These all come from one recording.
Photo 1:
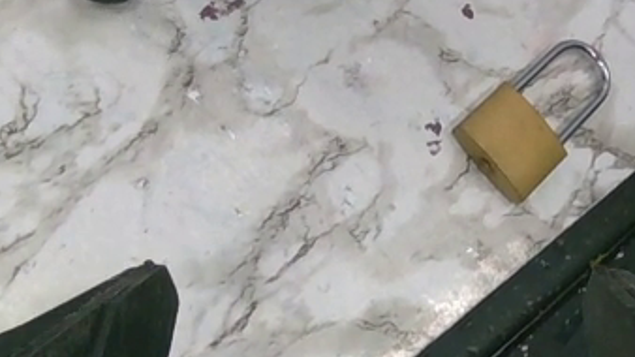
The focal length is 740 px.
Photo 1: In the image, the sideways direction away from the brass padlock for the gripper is left.
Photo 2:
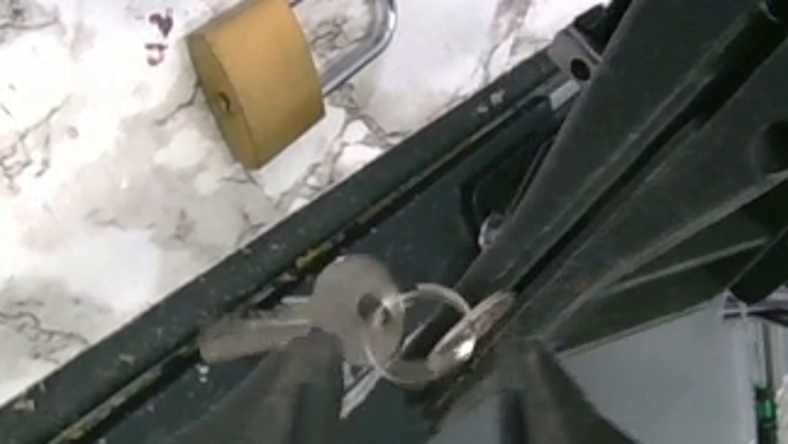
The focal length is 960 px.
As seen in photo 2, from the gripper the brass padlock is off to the left.
